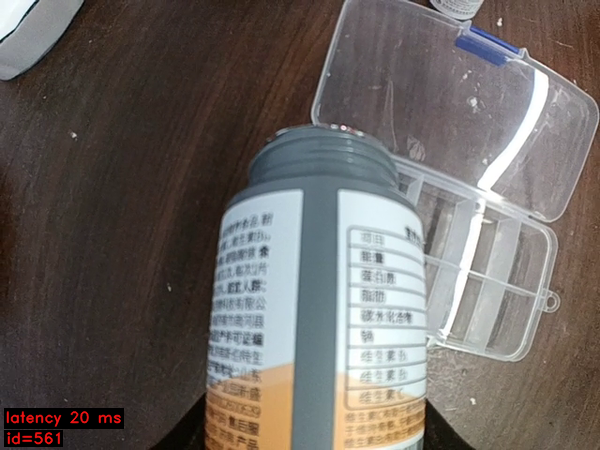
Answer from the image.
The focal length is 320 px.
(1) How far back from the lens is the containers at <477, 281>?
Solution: Looks like 134 mm.
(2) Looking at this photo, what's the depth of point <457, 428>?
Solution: Point <457, 428> sits about 130 mm away.
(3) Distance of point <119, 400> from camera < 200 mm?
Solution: yes
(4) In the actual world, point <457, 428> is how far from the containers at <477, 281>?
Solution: It's about 79 mm.
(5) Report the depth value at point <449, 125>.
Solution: Roughly 141 mm from the viewpoint.
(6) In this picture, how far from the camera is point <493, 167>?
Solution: Around 138 mm.
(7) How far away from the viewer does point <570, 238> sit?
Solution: Roughly 135 mm.
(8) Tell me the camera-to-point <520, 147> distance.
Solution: 139 mm or so.
